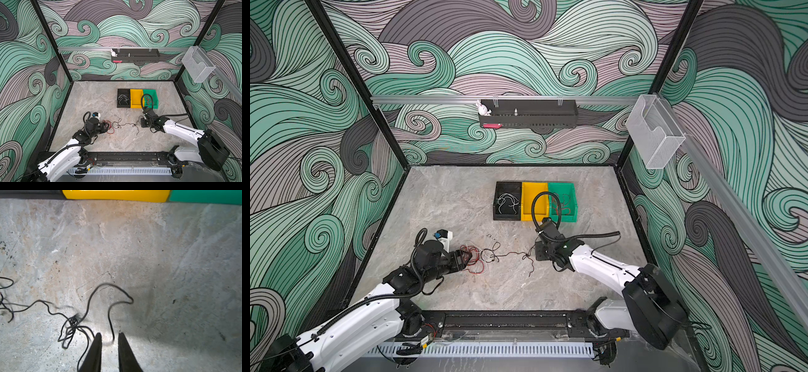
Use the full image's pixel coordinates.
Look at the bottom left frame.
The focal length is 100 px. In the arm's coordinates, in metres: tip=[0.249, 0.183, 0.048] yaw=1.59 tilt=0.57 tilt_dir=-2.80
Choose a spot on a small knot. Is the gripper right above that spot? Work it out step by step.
Small knot: pixel (73, 321)
Where the gripper would land: (114, 321)
Error right in the picture ≈ -0.060 m
Error up in the picture ≈ -0.002 m
Picture right, in the arm's axes = (cos(yaw), sin(yaw)) = (cos(1.59), sin(1.59)) = (-0.019, 1.000)
Picture up, in the arm's axes = (-sin(yaw), cos(yaw)) = (-1.000, -0.019)
Move = error right × picture right + error up × picture up = -0.060 × (-0.019, 1.000) + (-0.002) × (-1.000, -0.019) = (0.003, -0.060) m
New position = tip + move = (0.249, 0.183) + (0.003, -0.060) = (0.252, 0.123) m
Distance to move = √(0.003² + (-0.060)²) = 0.060 m
Lined up (within 0.02 m)? 0.060 ≥ 0.02, so no
